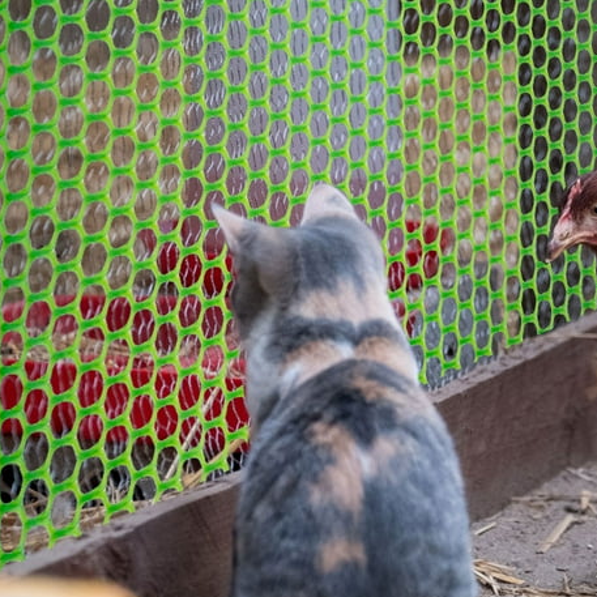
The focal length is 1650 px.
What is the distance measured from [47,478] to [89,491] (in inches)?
10.3

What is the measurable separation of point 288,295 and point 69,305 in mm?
446

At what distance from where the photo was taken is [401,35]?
3487 millimetres

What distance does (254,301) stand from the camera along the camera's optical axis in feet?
8.73

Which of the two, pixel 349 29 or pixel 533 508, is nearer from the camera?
pixel 349 29

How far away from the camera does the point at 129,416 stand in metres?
2.87

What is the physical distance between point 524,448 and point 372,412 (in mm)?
1592

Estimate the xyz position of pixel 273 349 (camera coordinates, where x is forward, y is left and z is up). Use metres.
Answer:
(2.62, 0.04, -0.08)

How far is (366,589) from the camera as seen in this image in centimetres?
237

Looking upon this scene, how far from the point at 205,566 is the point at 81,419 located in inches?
13.9

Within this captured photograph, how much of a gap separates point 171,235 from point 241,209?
0.78 feet

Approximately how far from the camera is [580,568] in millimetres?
3539

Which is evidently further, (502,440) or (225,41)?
(502,440)

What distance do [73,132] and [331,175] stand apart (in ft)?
1.95

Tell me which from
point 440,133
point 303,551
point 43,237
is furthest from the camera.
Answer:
point 440,133

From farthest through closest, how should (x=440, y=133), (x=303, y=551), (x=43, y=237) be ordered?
(x=440, y=133)
(x=43, y=237)
(x=303, y=551)

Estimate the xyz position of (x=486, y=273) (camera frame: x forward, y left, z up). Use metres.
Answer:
(3.88, -0.44, 0.06)

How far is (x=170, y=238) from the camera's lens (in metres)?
2.94

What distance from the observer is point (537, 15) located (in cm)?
402

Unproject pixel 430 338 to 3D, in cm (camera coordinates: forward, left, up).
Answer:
(370, -30, -9)

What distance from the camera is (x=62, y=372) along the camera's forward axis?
9.64 ft

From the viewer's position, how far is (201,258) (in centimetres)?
302
